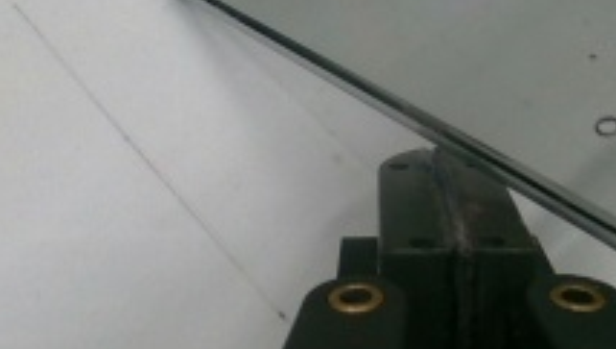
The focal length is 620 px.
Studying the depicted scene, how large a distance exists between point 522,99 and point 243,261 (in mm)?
61

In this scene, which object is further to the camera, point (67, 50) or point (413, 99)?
point (67, 50)

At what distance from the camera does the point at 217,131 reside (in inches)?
5.12

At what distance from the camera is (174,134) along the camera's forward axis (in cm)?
13.2

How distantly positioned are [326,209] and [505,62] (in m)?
0.047

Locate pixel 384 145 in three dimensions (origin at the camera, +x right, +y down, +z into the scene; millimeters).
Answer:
(15, -5, 120)

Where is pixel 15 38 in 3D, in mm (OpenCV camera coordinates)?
(-65, -30, 155)

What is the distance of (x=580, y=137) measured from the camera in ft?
0.365

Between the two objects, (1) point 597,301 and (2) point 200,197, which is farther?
(2) point 200,197

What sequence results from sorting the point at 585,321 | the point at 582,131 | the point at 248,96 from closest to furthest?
the point at 585,321 → the point at 582,131 → the point at 248,96

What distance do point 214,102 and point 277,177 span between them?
0.92 inches

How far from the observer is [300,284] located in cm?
11.0

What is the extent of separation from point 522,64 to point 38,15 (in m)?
0.110

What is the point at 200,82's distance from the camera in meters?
0.137

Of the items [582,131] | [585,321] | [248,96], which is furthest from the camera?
[248,96]

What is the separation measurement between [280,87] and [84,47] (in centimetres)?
4.7

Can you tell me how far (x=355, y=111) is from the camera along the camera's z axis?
0.410ft

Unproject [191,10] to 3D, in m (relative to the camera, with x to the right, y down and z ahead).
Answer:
(-0.025, -0.036, 0.148)

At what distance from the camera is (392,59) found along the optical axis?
0.129 meters

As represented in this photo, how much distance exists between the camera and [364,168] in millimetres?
118

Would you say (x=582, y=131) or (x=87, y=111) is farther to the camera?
(x=87, y=111)

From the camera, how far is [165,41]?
0.145m

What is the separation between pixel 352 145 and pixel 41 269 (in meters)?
0.063
